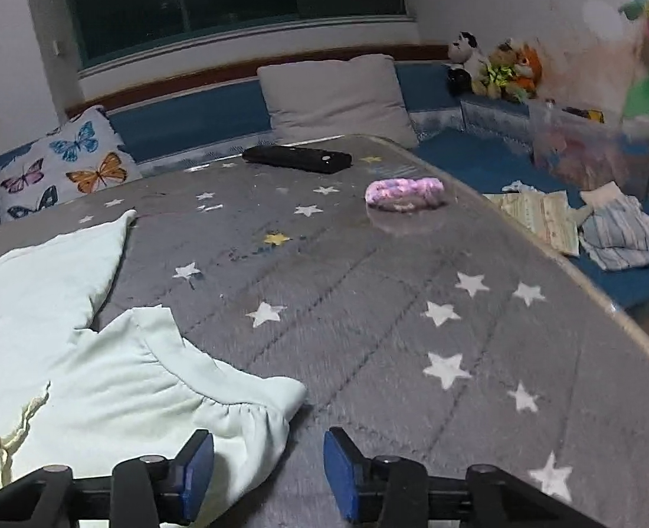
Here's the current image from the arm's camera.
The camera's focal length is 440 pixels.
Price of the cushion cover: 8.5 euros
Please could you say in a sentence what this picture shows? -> It shows a robot gripper's view over a star-patterned table with a few household items on it, in a room with blue seating.
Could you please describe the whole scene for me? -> A table with a grey, star-patterned surface holds a pale garment, a black remote and a fuzzy pink and purple item. Behind it is blue seating with cushions, some stuffed toys, a clear plastic bin and a few cloths. Two blue-padded gripper fingers reach in from the bottom of the view.
400 mm: is point (353,390) farther than that from the camera? (Y/N) -> N
I need to know: is the grey star-print table located at (415,303) over 180 mm from the camera? (Y/N) -> Y
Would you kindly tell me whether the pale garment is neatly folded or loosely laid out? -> It is loosely laid out.
I need the actual distance from the grey star-print table located at (415,303) to the black remote located at (297,159), not the on-screen one. A rough figure will do. -> Somewhere around 321 mm.
Quick one: the black remote located at (297,159) nearer the lens than point (220,33)? (Y/N) -> Y
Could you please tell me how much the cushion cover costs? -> The cushion cover costs 8.5 euros.
